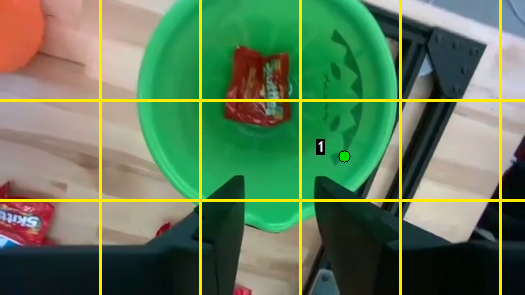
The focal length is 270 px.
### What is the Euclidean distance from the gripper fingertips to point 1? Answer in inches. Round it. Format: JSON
{"estimate_in": 4}

